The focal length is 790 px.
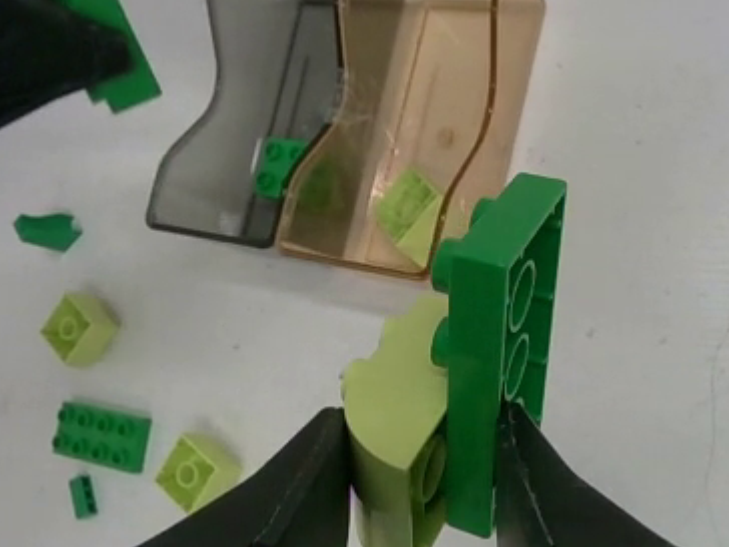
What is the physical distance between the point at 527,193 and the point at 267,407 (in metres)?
0.313

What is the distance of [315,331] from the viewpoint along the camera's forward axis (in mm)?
421

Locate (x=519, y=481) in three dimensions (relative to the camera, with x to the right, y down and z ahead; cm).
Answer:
(2.0, 2.7, 10.0)

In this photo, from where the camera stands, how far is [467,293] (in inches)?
4.82

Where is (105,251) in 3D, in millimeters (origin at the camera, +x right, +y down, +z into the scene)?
(-158, -13, 506)

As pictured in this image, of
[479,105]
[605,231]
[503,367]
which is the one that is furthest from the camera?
[479,105]

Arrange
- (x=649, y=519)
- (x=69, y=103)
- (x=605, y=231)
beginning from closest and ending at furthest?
(x=649, y=519) < (x=605, y=231) < (x=69, y=103)

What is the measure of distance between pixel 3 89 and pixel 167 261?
0.744ft

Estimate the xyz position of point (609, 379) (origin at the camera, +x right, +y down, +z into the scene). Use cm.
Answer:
(10.9, 4.7, 34.1)

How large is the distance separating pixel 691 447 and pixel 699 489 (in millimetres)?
18

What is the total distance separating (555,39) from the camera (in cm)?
38.6

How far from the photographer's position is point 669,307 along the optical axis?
0.334m

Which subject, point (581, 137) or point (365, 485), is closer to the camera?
point (365, 485)

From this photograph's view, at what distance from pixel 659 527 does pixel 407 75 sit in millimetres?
257

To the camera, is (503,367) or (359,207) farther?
(359,207)

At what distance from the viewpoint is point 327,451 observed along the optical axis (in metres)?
0.119

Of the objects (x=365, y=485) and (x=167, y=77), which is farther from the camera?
(x=167, y=77)

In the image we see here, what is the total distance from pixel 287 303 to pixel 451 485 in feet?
0.977

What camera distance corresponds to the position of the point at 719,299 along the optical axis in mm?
325

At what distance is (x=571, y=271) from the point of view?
35.9 cm

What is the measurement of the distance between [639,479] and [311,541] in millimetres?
271

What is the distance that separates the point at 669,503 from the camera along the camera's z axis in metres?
0.319

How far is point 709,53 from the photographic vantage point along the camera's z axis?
0.347 metres
